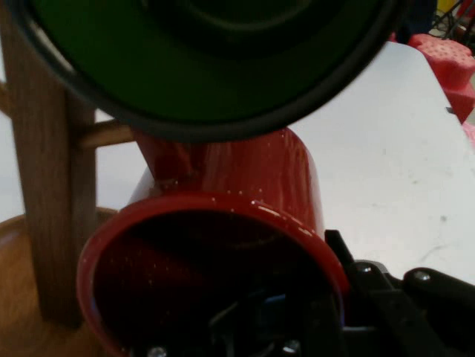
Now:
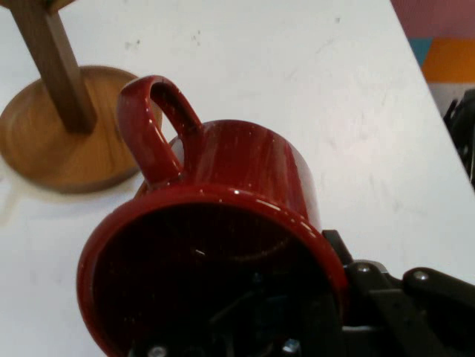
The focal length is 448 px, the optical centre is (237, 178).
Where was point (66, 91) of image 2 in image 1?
[67, 273]
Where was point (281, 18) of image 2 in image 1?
[370, 201]
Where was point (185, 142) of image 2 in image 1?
moved
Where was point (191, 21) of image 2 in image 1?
hidden
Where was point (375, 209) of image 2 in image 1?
out of view
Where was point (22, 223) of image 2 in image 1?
out of view
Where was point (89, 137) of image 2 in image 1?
[77, 342]
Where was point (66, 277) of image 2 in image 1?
out of view
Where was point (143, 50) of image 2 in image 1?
hidden
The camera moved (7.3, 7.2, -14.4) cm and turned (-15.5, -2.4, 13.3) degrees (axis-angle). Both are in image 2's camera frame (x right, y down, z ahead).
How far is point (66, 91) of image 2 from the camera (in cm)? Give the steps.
Same point in image 1: (67, 273)
Lens distortion: small
With the camera's turn undone = (67, 273) rotated by (15.5, 2.4, -13.3) degrees = (104, 184)
Parallax in y = 184 − 91 = 93 px
Pixels from centre = 184 − 178 = 6 px
Depth = (focal length × move down − pixels from centre × move ahead) / parallax = (448 × 7.2 − 6 × (-14.4)) / 93 = (3225.6 − (-86.4)) / 93 = 3312 / 93 = 35.6 cm
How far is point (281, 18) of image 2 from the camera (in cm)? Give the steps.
Same point in image 1: (370, 201)
Lens distortion: small
With the camera's turn undone = (370, 201) rotated by (15.5, 2.4, -13.3) degrees = (383, 43)
Parallax in x = 383 − 281 = 102 px
Pixels from centre = 383 − 237 = 146 px
Depth = (focal length × move right − pixels from centre × move ahead) / parallax = (448 × 7.3 − 146 × (-14.4)) / 102 = (3270.4 − (-2102.4)) / 102 = 5372.8 / 102 = 52.7 cm
